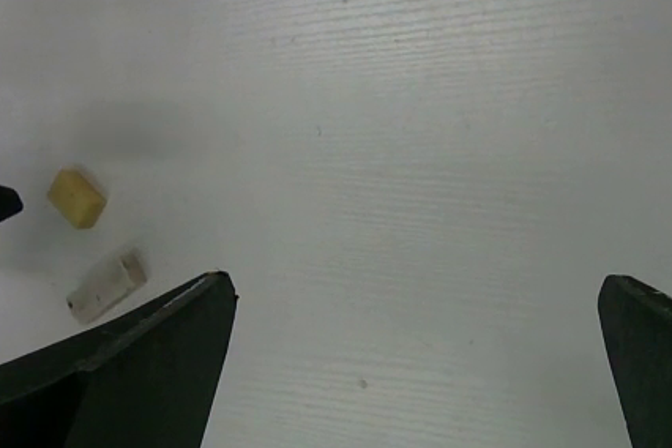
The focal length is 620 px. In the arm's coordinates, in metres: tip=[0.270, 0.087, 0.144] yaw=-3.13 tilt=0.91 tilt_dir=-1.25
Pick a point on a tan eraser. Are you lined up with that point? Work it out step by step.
Tan eraser: at (73, 194)
Spot straight below the gripper: (533, 243)
Offset right in the picture ≈ -0.276 m
Offset up in the picture ≈ 0.025 m
Picture right, in the arm's axes = (cos(yaw), sin(yaw)) = (cos(-3.13), sin(-3.13)) = (-1.000, -0.012)
Picture up, in the arm's axes = (-sin(yaw), cos(yaw)) = (0.012, -1.000)
Move = offset right × picture right + offset up × picture up = -0.276 × (-1.000, -0.012) + 0.025 × (0.012, -1.000) = (0.276, -0.022) m
Target = tip + move = (0.270, 0.087) + (0.276, -0.022) = (0.546, 0.065) m
Distance to move = √(0.276² + (-0.022)²) = 0.277 m
Lined up (within 0.02 m)? 0.277 ≥ 0.02, so no
